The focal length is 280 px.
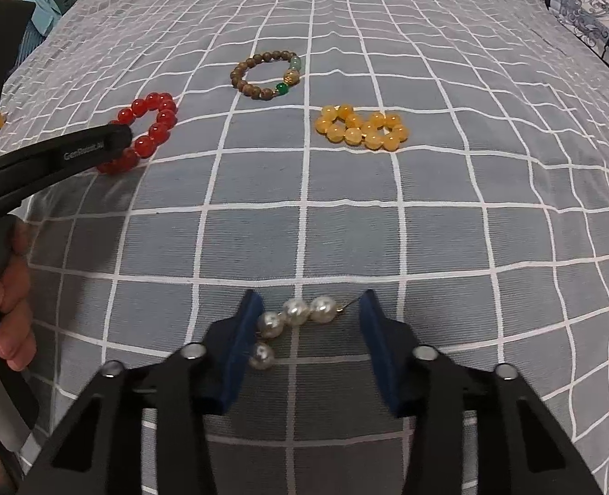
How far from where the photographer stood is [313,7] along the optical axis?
25.7 centimetres

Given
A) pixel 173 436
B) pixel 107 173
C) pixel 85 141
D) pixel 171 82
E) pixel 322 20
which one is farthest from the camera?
pixel 322 20

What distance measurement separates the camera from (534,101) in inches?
6.37

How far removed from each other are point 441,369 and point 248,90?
0.191 m

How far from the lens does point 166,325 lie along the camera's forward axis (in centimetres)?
11.9

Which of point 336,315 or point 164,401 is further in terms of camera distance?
point 336,315

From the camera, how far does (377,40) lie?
0.203 m

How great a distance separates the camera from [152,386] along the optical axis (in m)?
0.068

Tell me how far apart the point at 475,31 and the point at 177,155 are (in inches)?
14.44

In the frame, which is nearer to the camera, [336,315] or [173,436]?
[173,436]

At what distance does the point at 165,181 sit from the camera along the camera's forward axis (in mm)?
147

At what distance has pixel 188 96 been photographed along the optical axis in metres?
0.180

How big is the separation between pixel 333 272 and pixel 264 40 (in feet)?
0.732

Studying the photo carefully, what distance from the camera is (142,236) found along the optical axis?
13.6 cm

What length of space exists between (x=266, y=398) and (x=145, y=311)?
7.1 centimetres

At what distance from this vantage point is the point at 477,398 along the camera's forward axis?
6.2cm

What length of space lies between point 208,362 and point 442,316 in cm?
9.7

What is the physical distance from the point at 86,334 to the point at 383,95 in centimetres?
23.7

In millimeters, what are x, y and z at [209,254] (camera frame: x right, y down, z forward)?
(-45, 4, 130)

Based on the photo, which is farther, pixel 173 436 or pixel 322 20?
pixel 322 20

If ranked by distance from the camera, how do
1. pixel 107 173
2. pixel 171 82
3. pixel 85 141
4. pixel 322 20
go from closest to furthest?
pixel 85 141 < pixel 107 173 < pixel 171 82 < pixel 322 20

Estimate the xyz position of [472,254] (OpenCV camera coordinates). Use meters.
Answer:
(0.083, 0.005, 0.123)

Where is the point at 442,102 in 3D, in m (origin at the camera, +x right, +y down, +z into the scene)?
(0.095, -0.098, 0.160)
